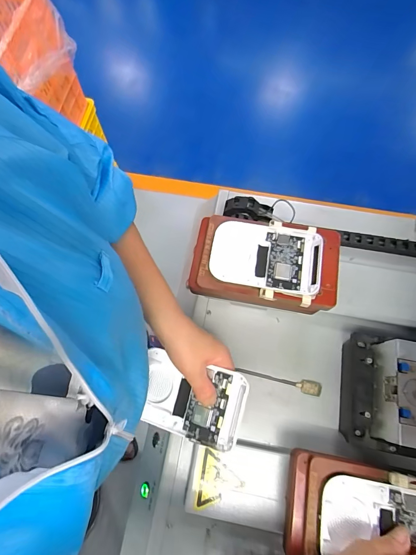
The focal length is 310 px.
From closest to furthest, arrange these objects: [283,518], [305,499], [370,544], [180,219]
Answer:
[370,544], [305,499], [283,518], [180,219]

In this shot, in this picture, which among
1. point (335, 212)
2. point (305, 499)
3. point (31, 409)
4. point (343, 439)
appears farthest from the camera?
point (335, 212)

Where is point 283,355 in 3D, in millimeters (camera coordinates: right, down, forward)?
(126, 130, 516)

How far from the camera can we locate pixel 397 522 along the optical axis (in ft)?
1.209

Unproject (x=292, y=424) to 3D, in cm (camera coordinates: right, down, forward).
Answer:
(13.0, 22.7, 47.8)

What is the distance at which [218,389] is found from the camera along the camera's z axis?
0.412 m

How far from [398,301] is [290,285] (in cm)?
21.3

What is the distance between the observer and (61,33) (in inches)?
43.83

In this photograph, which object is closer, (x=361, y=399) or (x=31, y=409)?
(x=31, y=409)

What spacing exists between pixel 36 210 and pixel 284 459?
45.0 centimetres

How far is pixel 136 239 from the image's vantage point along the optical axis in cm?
41.5

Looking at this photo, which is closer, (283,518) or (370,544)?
(370,544)

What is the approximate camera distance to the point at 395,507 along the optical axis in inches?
14.72

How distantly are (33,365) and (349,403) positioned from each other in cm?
42.9

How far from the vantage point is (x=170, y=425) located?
418 mm

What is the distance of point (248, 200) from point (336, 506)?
0.437 meters

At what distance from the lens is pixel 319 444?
1.536 feet

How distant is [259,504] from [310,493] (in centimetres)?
8.9

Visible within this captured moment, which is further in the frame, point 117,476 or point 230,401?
point 117,476

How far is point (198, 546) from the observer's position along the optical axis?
431 mm

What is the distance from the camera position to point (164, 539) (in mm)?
431

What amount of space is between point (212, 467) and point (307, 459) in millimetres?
132

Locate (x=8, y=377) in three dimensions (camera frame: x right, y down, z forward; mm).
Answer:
(-119, 59, 185)
